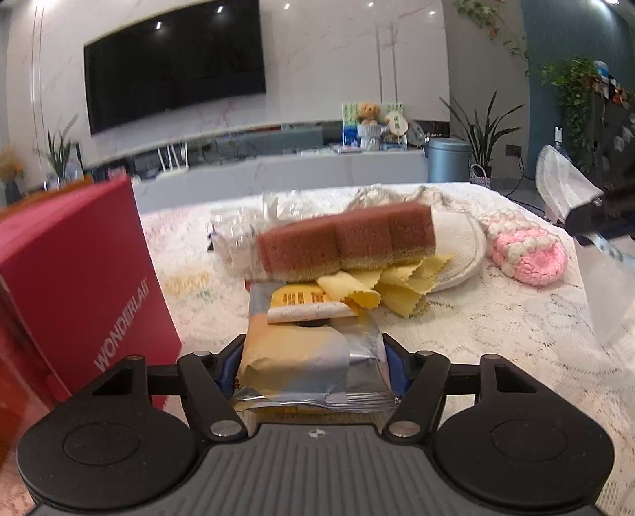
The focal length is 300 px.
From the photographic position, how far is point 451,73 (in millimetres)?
1527

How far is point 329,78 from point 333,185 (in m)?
0.66

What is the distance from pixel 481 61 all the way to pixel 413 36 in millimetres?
509

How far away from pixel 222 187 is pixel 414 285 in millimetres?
1520

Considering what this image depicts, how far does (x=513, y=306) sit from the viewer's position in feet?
0.62

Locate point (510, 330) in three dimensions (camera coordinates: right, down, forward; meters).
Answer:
(0.128, 0.047, 0.168)

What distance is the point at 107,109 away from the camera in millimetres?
1342

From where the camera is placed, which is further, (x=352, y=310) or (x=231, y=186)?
(x=231, y=186)

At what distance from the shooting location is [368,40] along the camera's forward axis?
1.43m

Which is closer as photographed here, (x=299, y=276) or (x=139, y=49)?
(x=299, y=276)

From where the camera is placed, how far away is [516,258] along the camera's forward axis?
0.687ft

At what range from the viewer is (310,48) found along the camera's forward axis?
56.41 inches

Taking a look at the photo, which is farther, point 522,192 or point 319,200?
point 522,192

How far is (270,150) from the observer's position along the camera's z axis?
171.1 centimetres

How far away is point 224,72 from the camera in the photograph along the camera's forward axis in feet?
4.50

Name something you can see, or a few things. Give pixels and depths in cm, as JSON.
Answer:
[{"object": "brown-topped rectangular sponge", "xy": [346, 246], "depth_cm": 17.9}, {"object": "red cardboard box", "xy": [71, 289], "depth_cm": 8.1}]

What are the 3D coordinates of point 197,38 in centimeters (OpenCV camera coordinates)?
(-65.7, -121.6, 124.9)

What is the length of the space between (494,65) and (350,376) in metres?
2.28
